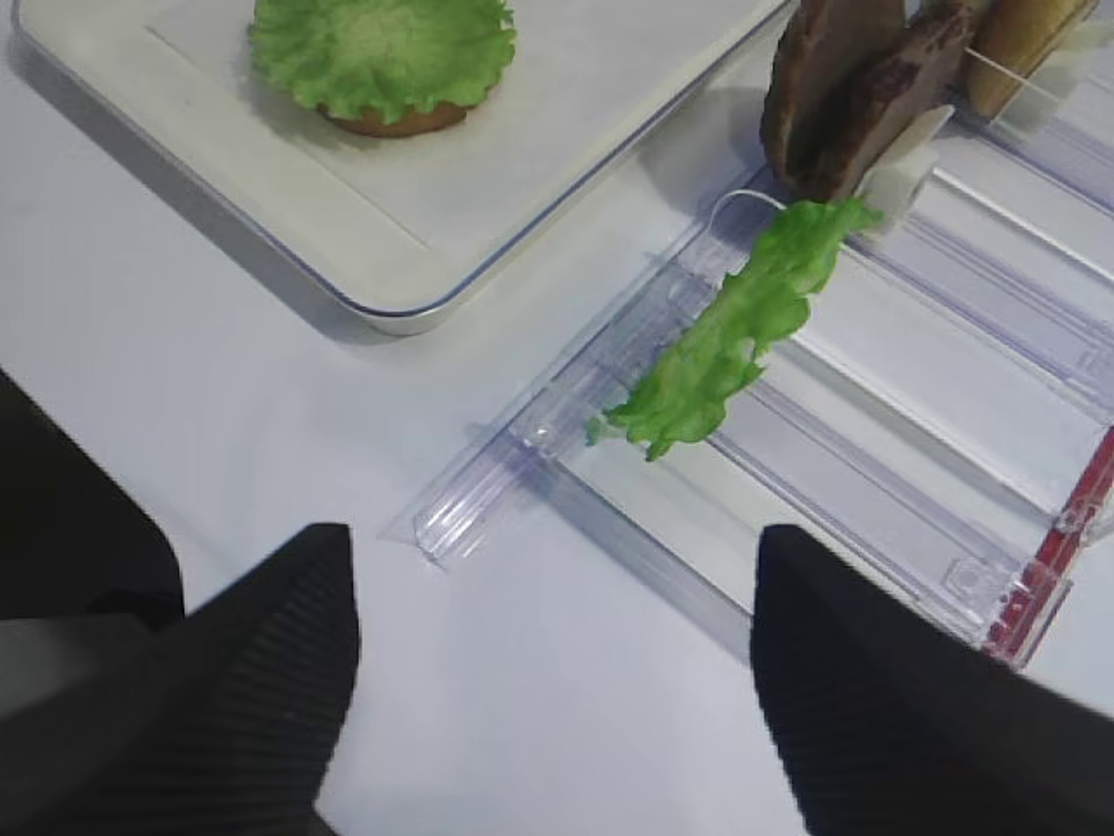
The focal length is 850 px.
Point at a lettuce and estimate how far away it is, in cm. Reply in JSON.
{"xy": [679, 404], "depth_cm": 24.8}
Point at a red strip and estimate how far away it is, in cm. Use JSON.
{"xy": [1057, 552], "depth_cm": 30.5}
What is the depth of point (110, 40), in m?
0.393
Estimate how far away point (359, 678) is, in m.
0.271
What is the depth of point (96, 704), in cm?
7.2
